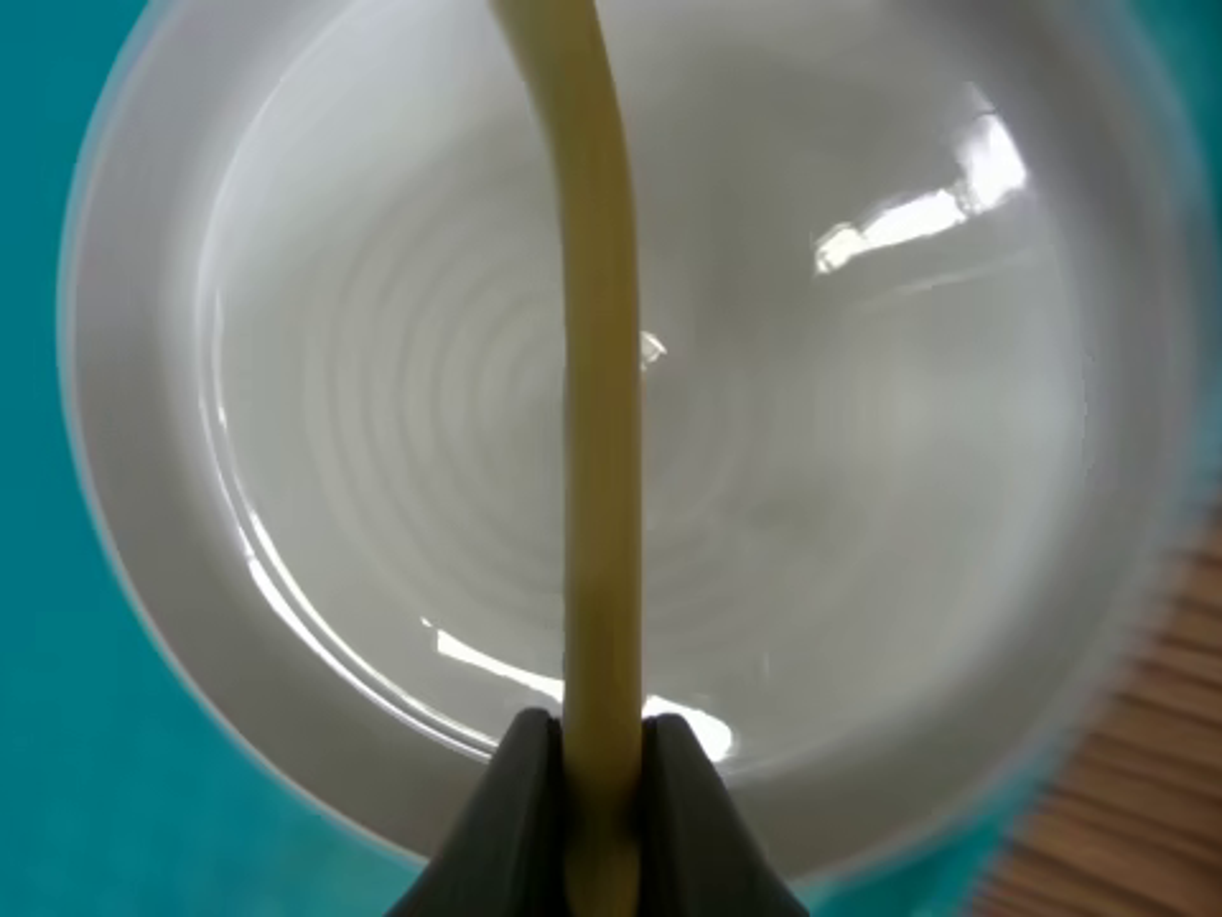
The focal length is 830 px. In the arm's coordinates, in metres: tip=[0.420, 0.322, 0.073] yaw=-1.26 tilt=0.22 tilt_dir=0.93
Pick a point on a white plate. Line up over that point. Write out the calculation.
White plate: pixel (925, 340)
Going straight down, the gripper lands at: (596, 758)
Gap right in the picture ≈ 0.047 m
Gap up in the picture ≈ 0.043 m
Picture right, in the arm's axes = (cos(yaw), sin(yaw)) = (cos(-1.26), sin(-1.26)) = (0.306, -0.952)
Picture up, in the arm's axes = (-sin(yaw), cos(yaw)) = (0.952, 0.306)
Move = gap right × picture right + gap up × picture up = 0.047 × (0.306, -0.952) + 0.043 × (0.952, 0.306) = (0.055, -0.032) m
New position = tip + move = (0.420, 0.322) + (0.055, -0.032) = (0.475, 0.290) m
Distance to move = √(0.055² + (-0.032)²) = 0.064 m
Lined up before the move (within 0.02 m)? 0.064 ≥ 0.02, so no
